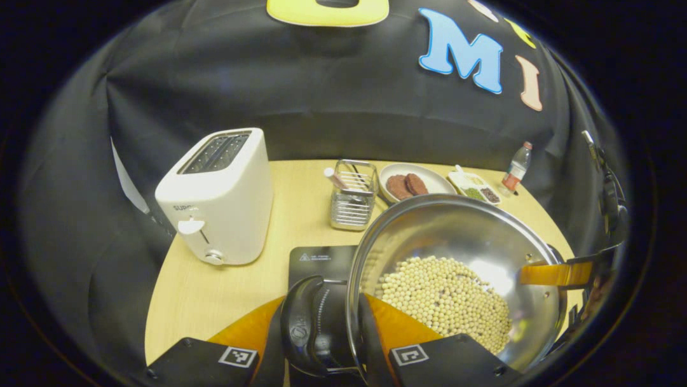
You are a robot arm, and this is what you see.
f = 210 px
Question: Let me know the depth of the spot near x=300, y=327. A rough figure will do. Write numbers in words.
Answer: nine centimetres

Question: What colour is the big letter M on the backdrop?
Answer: The letter M is blue.

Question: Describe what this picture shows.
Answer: A gripper reaches toward a metal pan of pale round beans on a table that also holds a toaster, a wire utensil holder and a plate of food, with a dark backdrop behind.

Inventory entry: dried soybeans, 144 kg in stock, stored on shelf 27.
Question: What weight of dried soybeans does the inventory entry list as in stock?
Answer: The entry lists 144 kg of dried soybeans in stock.

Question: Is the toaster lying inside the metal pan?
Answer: No, it stands on the table.

